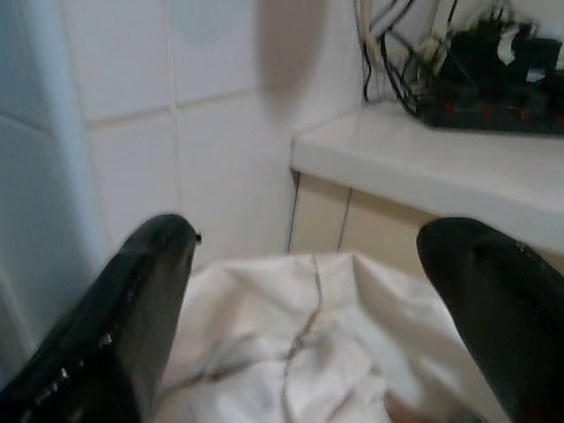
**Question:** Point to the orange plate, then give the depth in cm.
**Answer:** No orange plate in view, so I can't say.

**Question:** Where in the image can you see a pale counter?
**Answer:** (423, 167)

